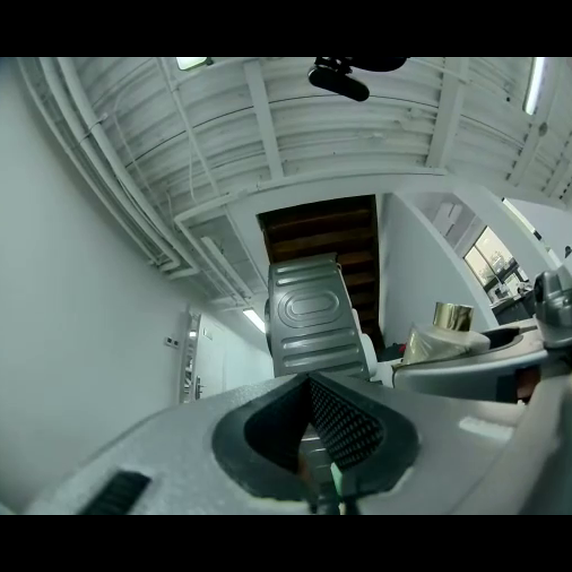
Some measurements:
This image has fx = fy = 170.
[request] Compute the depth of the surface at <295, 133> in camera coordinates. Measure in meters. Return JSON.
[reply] {"value_m": 1.18}
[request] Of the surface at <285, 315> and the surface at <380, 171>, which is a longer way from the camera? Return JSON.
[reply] {"value": "surface at <380, 171>"}
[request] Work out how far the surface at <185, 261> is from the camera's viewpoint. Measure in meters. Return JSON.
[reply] {"value_m": 1.91}
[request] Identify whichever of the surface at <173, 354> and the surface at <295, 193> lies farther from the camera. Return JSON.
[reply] {"value": "surface at <173, 354>"}
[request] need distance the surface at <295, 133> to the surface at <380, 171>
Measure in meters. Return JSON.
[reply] {"value_m": 0.80}
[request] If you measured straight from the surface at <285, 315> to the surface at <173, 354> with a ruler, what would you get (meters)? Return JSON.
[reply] {"value_m": 1.68}
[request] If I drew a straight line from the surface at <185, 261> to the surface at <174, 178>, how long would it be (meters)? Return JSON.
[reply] {"value_m": 0.91}
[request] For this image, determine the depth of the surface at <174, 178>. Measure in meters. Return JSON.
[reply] {"value_m": 1.37}
